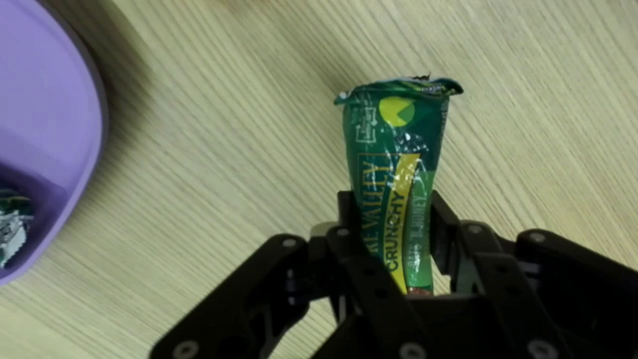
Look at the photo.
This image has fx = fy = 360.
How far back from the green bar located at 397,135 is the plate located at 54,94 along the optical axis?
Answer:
Close to 5.7cm.
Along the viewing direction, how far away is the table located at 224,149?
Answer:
That's 21.5cm.
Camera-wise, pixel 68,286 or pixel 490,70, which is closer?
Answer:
It looks like pixel 490,70 is nearer.
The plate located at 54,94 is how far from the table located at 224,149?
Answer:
roughly 9.2cm
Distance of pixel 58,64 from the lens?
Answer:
About 18.9cm from the camera.
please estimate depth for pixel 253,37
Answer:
Pixel 253,37 sits about 19.3cm away.
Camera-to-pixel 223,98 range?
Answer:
20.4cm.
